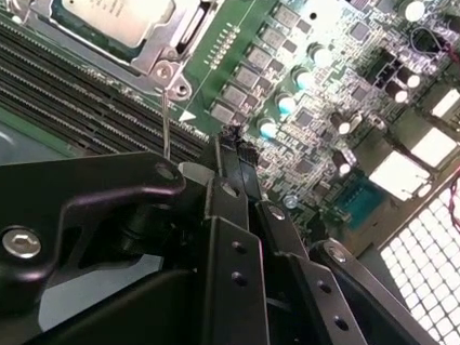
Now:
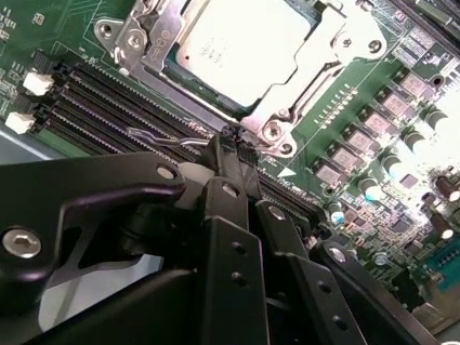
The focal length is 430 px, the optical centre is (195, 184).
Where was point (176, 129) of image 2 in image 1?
[77, 76]
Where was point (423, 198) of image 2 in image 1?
[321, 136]
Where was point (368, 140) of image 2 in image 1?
[255, 76]
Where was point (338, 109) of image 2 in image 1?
[224, 48]
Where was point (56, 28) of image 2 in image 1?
out of view
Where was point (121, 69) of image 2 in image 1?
[14, 18]
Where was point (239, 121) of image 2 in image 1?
[130, 63]
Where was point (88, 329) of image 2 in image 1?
on the gripper
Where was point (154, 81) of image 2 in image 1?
[49, 30]
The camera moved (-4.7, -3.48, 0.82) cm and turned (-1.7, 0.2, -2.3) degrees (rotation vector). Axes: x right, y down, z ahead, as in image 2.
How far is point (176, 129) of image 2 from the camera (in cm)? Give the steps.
Match in image 1: (77, 76)
Lens distortion: small
Without the rotation = (77, 76) rotated by (1.7, -0.2, 2.3) degrees = (79, 57)
Shift in x = 79 - 176 = -97 px
Pixels from centre = 79 - 195 = -116 px
Depth = (focal length * move right - pixels from centre * move ahead) / shift = (430 * (-4.7) - (-116) * 0.82) / (-97) = (-2021 - (-95.12)) / (-97) = -1925.88 / (-97) = 19.9 cm
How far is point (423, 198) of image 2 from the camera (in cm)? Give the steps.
Match in image 1: (321, 136)
Lens distortion: small
Without the rotation = (321, 136) rotated by (1.7, -0.2, 2.3) degrees = (322, 128)
Shift in x = 322 - 423 = -101 px
Pixels from centre = 322 - 195 = 127 px
Depth = (focal length * move right - pixels from centre * move ahead) / shift = (430 * (-4.7) - 127 * 0.82) / (-101) = (-2021 - 104.14) / (-101) = -2125.14 / (-101) = 21.0 cm
